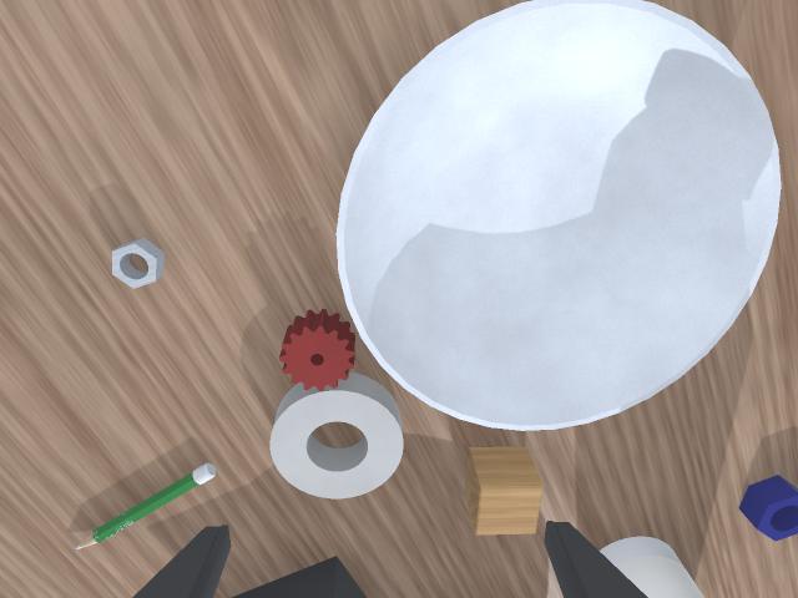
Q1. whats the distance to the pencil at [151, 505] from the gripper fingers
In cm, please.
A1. 21.3 centimetres.

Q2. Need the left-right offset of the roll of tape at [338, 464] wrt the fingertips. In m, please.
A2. 0.027 metres to the left.

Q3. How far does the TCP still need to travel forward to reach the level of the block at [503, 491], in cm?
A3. Close to 11.0 centimetres.

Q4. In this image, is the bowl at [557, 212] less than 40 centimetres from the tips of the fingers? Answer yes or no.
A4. yes

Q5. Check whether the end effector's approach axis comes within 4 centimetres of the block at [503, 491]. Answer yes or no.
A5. no

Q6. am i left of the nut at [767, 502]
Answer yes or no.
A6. yes

